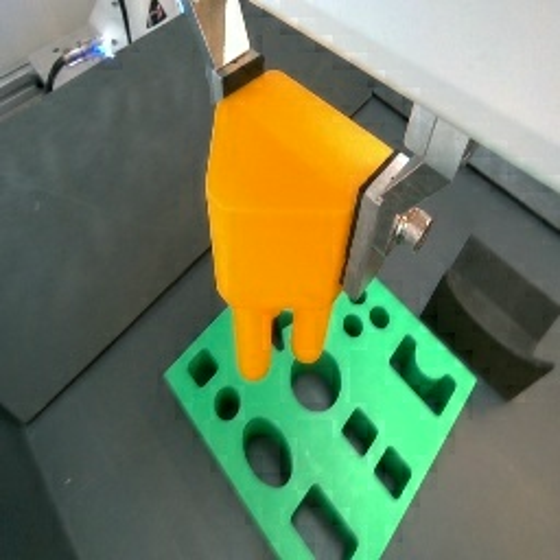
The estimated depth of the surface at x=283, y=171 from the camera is 0.113 m.
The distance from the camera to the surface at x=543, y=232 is 0.491 m.
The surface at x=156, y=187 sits 0.526 m from the camera.
